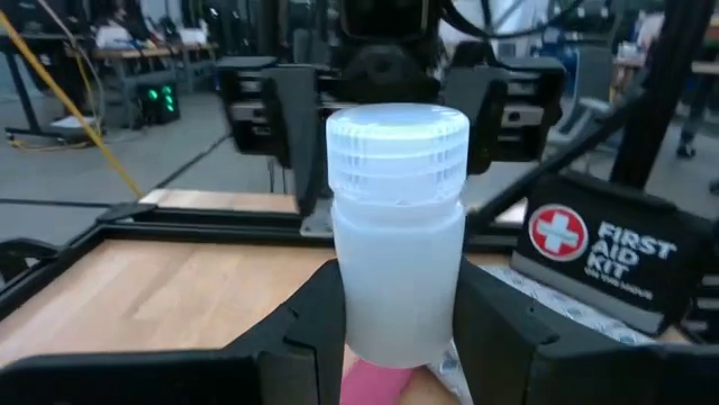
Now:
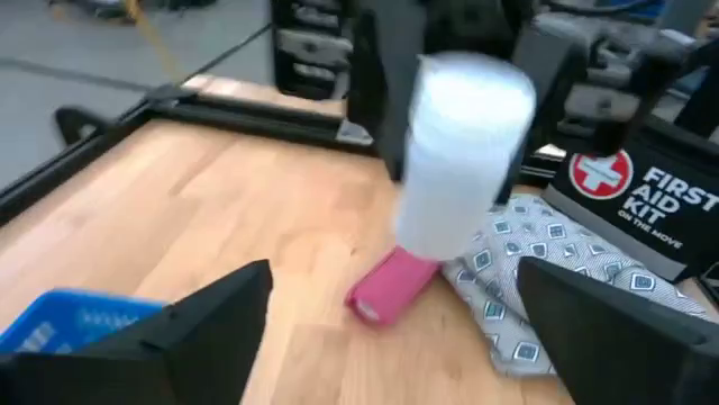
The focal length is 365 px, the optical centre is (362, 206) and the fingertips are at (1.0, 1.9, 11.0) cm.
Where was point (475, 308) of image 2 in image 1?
[463, 398]
